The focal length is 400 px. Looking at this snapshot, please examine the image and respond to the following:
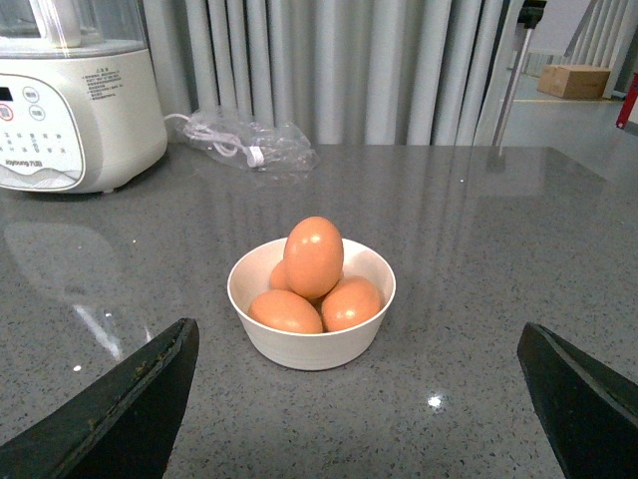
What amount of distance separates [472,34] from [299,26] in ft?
0.91

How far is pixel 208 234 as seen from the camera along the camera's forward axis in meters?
0.43

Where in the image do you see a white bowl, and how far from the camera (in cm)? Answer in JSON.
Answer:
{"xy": [310, 349], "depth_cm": 24.8}

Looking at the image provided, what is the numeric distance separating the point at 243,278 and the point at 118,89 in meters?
0.33

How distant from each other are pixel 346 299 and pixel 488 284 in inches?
6.37

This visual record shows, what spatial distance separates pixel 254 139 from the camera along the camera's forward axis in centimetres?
59.6

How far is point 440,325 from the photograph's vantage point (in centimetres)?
31.1

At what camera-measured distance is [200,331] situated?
30.2 centimetres

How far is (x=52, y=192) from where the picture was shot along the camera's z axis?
0.52 metres

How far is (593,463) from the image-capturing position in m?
0.08

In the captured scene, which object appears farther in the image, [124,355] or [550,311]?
[550,311]

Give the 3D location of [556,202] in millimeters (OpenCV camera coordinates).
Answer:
(311, -56, 517)

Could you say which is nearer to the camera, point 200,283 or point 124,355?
point 124,355

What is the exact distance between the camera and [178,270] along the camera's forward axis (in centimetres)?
37.2

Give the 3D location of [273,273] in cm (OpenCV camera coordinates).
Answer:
(-3.6, 2.3, 31.5)

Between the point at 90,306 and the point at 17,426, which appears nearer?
the point at 17,426

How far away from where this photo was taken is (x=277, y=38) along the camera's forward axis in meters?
0.63

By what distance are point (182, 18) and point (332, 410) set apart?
0.64 m
